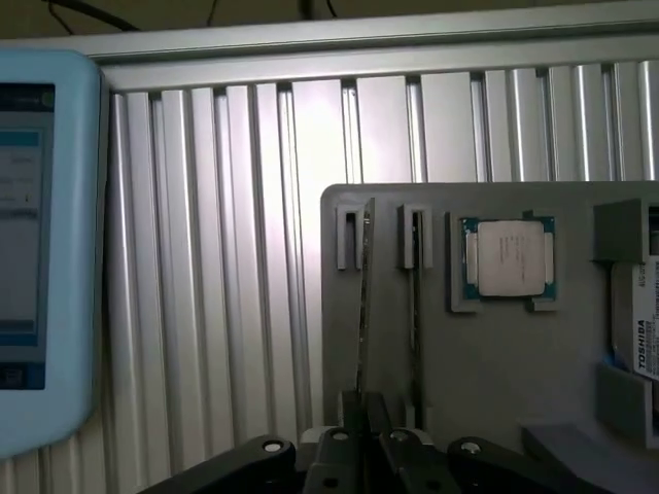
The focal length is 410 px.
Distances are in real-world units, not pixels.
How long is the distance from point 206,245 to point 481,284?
0.164 m

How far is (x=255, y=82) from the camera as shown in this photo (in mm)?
251

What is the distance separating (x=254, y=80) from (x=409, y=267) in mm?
149

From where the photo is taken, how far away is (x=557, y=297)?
22.8 cm

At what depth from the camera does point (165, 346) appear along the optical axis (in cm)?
25.0

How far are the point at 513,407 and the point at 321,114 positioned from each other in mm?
210

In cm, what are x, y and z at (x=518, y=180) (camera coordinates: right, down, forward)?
(11.6, -4.4, 24.7)

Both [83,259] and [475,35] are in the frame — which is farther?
[475,35]

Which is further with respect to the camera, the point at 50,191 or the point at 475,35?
the point at 475,35

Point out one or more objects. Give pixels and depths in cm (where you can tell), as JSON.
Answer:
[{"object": "ram", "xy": [362, 309]}, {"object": "grey holder", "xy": [494, 350], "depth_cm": 23.8}]

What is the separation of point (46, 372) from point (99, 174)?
10.9cm

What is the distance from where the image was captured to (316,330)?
0.246 m

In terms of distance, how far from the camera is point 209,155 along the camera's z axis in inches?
9.84

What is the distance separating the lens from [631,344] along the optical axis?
0.215m

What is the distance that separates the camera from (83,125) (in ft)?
0.712

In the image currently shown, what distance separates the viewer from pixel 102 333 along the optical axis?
0.249 m

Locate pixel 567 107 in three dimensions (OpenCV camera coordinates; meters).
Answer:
(0.148, -0.089, 0.248)

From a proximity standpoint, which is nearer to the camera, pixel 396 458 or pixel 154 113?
pixel 396 458
